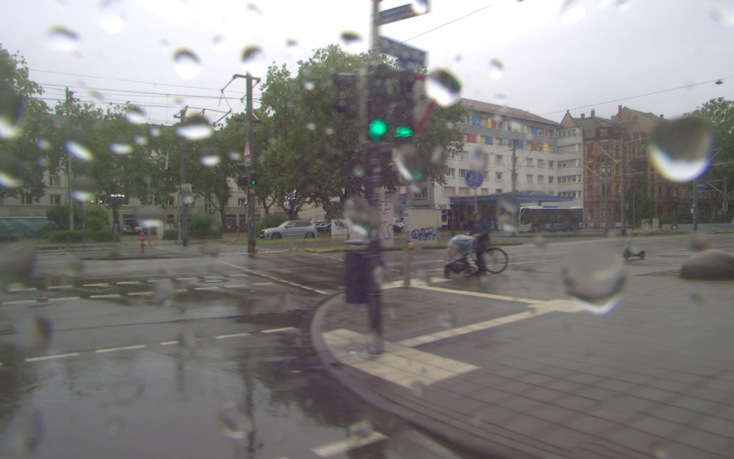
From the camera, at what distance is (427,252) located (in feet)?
76.3

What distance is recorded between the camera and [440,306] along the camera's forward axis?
27.8 feet

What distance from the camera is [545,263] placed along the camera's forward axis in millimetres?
16764

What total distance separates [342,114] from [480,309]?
428 cm

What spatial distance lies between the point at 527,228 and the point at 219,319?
50.8 m

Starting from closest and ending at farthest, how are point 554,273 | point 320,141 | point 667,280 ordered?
point 667,280
point 554,273
point 320,141

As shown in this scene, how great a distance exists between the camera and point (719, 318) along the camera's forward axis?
6374mm

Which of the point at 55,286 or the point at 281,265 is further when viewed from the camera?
the point at 281,265

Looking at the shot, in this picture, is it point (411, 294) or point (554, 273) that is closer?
point (411, 294)

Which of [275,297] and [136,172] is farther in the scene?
[136,172]

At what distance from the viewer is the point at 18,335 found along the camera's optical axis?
657 cm

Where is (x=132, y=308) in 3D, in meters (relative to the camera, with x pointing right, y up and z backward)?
(-4.11, -1.33, -8.64)

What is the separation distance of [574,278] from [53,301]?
11298 mm

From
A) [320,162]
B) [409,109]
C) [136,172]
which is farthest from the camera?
[136,172]

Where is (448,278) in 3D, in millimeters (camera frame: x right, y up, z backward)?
(2154, -1230, -12633)

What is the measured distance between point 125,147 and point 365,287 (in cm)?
6768

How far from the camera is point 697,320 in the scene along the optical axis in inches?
255

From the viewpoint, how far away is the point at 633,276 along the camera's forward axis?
11.9 meters

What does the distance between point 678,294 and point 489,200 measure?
62183 mm

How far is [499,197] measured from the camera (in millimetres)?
67658

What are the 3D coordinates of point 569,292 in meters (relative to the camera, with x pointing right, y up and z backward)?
(3.93, -1.17, -9.28)

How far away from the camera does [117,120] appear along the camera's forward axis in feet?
217

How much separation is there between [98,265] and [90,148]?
2254 inches
